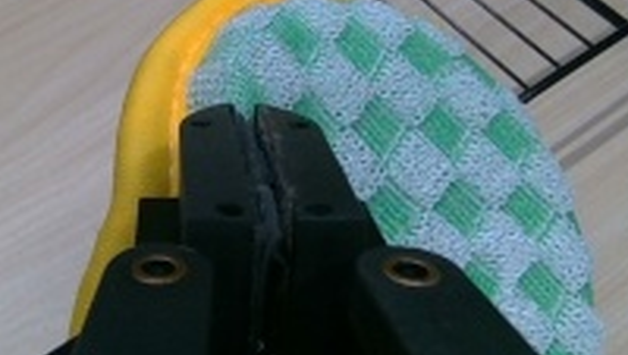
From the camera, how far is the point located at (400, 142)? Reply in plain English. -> From the lens, the point located at (400, 142) is about 14.8 cm away.
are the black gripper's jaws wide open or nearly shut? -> the jaws are nearly shut.
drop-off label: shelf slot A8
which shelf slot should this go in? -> it should go in shelf slot A8.
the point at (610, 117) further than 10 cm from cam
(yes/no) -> yes
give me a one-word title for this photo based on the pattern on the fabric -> checkered
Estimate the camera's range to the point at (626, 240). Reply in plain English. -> The distance from the camera to the point at (626, 240) is 29.5 cm.
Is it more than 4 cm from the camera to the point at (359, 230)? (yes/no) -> yes
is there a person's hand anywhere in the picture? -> no, there's no hand in view.
